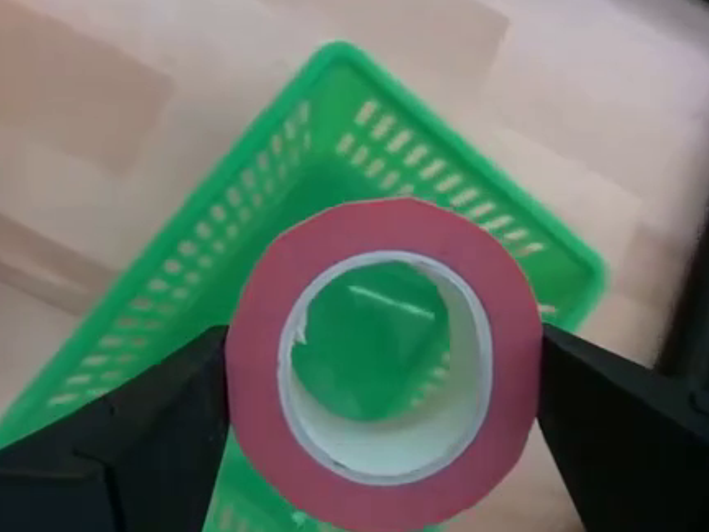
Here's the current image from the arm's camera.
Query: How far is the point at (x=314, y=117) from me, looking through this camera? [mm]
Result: Looks like 185 millimeters.
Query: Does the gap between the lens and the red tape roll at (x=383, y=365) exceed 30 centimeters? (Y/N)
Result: N
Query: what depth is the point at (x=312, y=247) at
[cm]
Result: Roughly 9.6 centimeters.
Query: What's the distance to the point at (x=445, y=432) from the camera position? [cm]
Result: It's roughly 10.3 centimeters from the lens.
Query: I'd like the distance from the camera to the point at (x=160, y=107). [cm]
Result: Approximately 20.3 centimeters.
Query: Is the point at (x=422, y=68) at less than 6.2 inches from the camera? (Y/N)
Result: N
